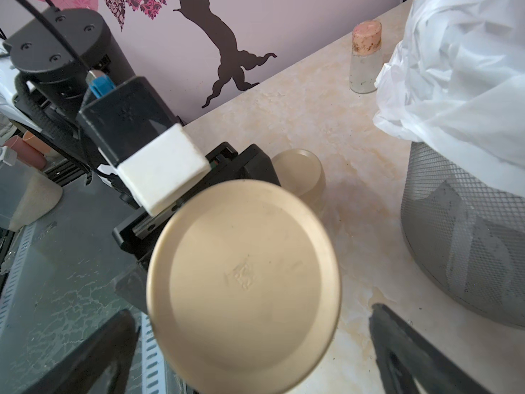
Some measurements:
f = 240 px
[request] how much do we shift the wrist sideways to center the fingers on the beige lid @ (243, 279)
[reply] The sideways correction needed to align the end effector with the beige lid @ (243, 279) is 5 mm left.
[request] Is the gripper going to be short of the beige lid @ (243, 279) even after moving 30 mm in the direction it points?
[reply] No
